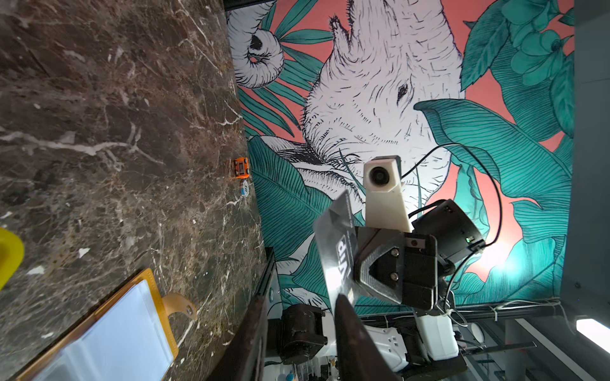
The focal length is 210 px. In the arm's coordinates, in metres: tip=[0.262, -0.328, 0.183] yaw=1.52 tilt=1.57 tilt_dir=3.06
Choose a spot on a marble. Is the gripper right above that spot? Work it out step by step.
Marble: pixel (124, 140)
Spot straight below the gripper: left of the picture
Gap right in the picture ~ -0.054 m, ignoring height (the point only appears right of the landing spot because of the viewpoint)
Gap up in the picture ~ 0.152 m
Picture right, in the arm's axes = (cos(yaw), sin(yaw)) = (cos(1.52), sin(1.52)) = (0.051, 0.999)
Picture up, in the arm's axes = (-sin(yaw), cos(yaw)) = (-0.999, 0.051)
Move = gap right * picture right + gap up * picture up = -0.054 * (0.051, 0.999) + 0.152 * (-0.999, 0.051) = (-0.155, -0.046) m
New position = tip + move = (0.262, -0.328) + (-0.155, -0.046) = (0.107, -0.374) m
Length of the move = sqrt((-0.155)**2 + (-0.046)**2) = 0.162 m
Lined up (within 0.02 m)? 0.162 >= 0.02, so no
